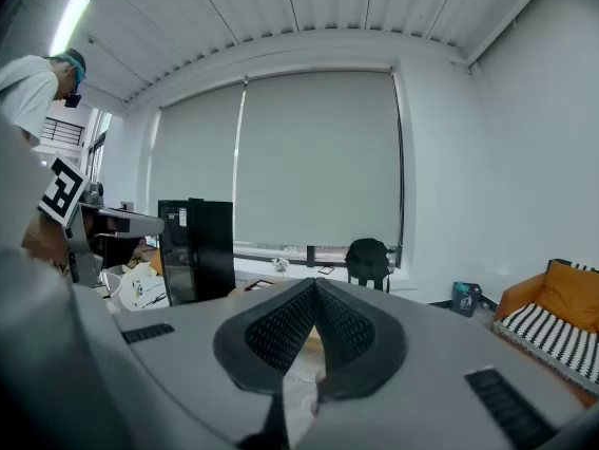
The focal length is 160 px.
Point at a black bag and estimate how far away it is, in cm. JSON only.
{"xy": [366, 260], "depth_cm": 129.3}
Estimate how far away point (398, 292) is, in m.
1.212
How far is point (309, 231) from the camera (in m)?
1.517
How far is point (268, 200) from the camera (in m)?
1.552
